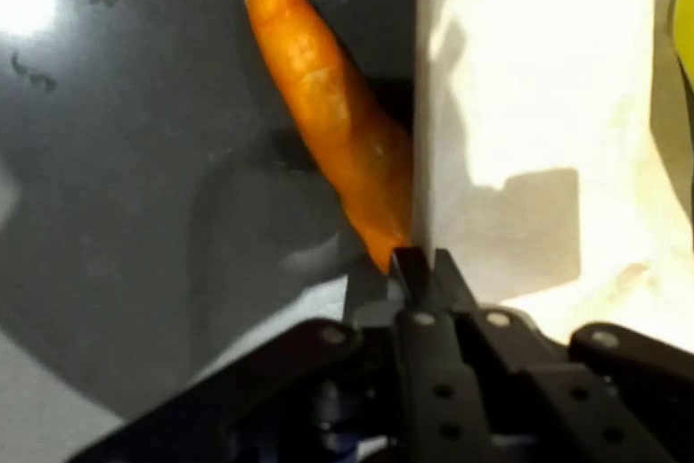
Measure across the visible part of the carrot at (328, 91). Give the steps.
Real size ≈ 2.4 cm
Edge pixels: (290, 113), (360, 74)
Size in pixels = √((360 − 290)² + (113 − 74)²) = 80 px
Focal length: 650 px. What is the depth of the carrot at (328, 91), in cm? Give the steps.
Depth = focal length × real size ÷ size in pixels = 650 × 2.4 ÷ 80 = 19.5 cm
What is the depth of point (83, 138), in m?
0.208
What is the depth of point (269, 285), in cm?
22.5
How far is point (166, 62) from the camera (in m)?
0.205
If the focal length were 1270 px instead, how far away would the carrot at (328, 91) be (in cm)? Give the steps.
Depth = focal length × real size ÷ size in pixels = 1270 × 2.4 ÷ 80 = 38.1 cm
